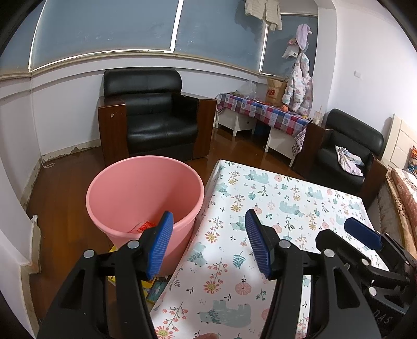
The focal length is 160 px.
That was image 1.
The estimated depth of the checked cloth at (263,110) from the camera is 1608 millimetres.
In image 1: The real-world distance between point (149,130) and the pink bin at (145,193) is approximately 756 millimetres.
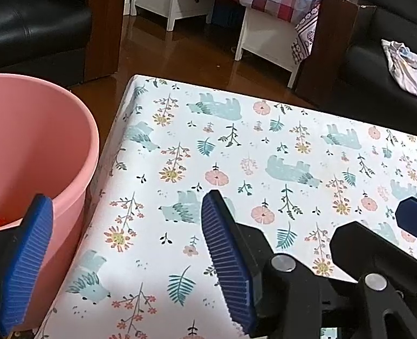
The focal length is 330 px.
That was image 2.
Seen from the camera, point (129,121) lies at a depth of 341 millimetres.
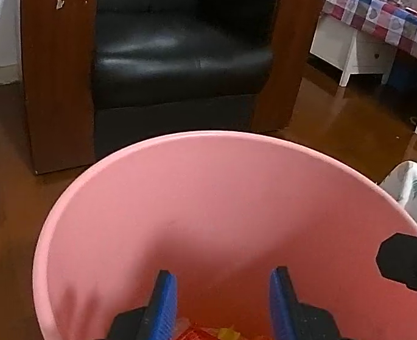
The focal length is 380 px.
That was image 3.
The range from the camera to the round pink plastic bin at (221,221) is 299 millimetres.
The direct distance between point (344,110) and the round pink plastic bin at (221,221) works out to 1562 millimetres.
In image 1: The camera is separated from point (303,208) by 329 millimetres.
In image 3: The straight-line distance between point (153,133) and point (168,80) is 179 millimetres.
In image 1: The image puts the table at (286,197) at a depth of 357 millimetres.
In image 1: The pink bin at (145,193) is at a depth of 387 millimetres.
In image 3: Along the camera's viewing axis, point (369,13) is 1629 millimetres out.
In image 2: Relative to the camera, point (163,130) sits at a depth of 352 millimetres.
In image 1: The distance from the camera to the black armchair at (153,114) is 1312 millimetres.
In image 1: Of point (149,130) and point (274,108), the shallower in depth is point (149,130).
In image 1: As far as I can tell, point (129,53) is 1079 millimetres from the camera.
